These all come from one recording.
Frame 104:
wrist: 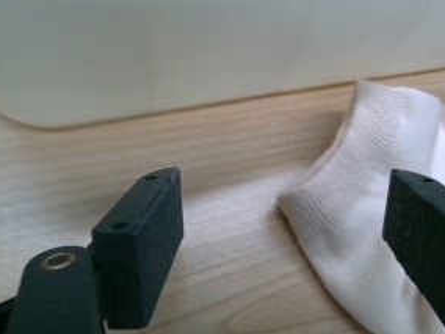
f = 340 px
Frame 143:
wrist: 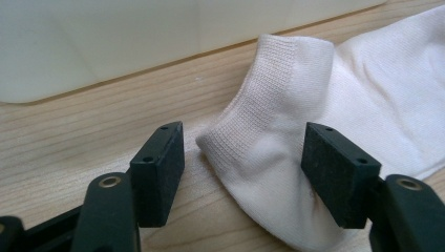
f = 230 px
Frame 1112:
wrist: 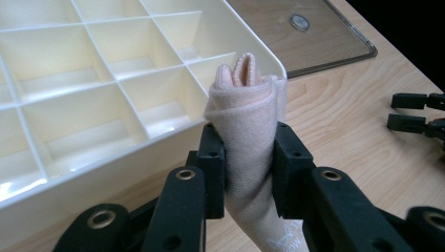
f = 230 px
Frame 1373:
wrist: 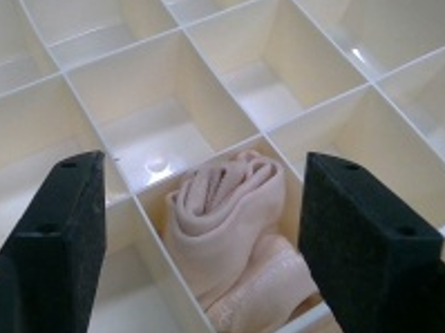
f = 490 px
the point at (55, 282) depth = 7.0 cm
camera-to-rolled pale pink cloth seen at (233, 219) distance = 16.6 cm
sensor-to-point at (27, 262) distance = 6.9 cm
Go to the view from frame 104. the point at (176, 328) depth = 10.6 cm
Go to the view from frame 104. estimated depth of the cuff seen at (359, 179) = 12.5 cm
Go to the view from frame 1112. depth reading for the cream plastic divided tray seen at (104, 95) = 16.2 cm
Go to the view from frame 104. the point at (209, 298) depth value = 11.2 cm
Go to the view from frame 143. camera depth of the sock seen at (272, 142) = 10.2 cm
